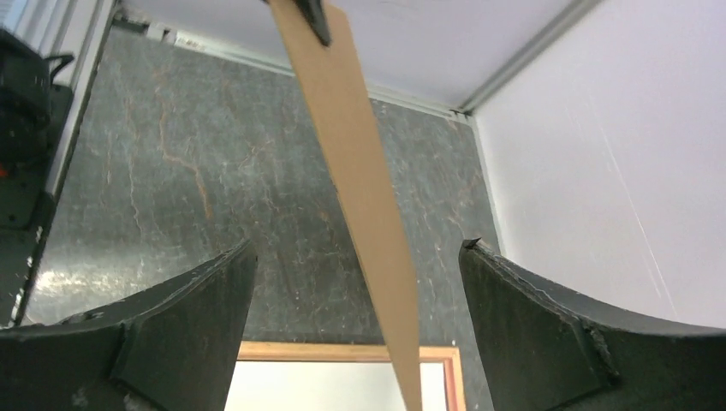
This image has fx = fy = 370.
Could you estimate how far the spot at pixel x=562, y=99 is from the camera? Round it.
About 68 cm.
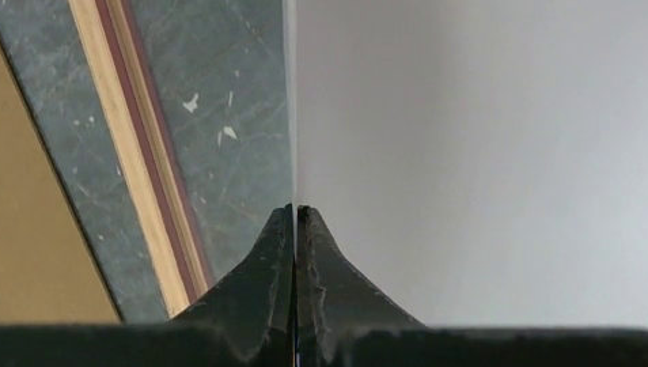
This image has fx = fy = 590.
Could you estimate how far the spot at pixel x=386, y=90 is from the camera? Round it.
About 26 cm.
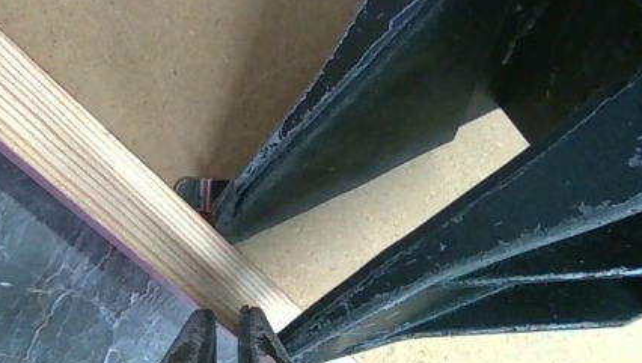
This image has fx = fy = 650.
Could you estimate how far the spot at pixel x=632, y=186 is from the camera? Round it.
About 10 cm.
